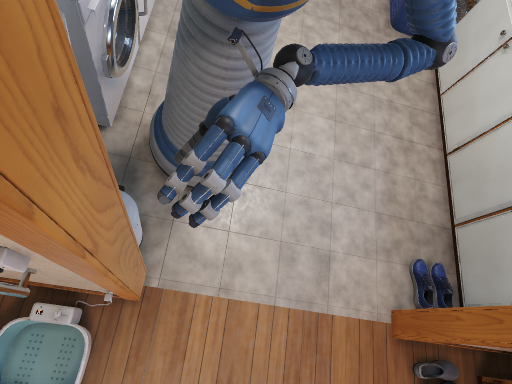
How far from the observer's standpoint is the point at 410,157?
2.358 metres

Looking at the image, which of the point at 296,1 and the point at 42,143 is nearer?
the point at 42,143

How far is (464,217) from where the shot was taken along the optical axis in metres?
2.066

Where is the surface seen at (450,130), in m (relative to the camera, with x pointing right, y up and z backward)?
(1.364, 0.431, -2.337)

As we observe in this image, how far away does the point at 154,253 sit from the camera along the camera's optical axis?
66.80 inches

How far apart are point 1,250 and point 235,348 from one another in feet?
4.313

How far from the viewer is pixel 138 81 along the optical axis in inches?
79.42

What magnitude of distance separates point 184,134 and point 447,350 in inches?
74.51

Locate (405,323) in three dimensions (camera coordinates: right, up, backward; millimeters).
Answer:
(799, -703, -1781)

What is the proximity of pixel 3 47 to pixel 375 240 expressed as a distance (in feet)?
6.849

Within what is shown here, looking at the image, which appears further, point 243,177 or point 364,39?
point 364,39

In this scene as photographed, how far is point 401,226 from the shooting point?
2136mm

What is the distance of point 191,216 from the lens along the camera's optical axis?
0.512m

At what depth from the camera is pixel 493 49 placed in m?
2.130

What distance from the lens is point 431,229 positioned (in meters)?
2.187

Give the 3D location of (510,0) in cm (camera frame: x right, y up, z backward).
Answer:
(158.9, 119.6, -208.0)

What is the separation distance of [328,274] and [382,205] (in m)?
0.615

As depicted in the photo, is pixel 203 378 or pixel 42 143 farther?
pixel 203 378

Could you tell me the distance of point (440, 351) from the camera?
6.254 ft

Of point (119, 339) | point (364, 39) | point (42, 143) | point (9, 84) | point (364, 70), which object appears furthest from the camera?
point (364, 39)

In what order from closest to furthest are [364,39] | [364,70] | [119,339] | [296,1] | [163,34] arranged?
[364,70]
[296,1]
[119,339]
[163,34]
[364,39]

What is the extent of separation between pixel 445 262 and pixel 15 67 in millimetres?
2405

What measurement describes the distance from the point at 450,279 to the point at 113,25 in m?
2.311
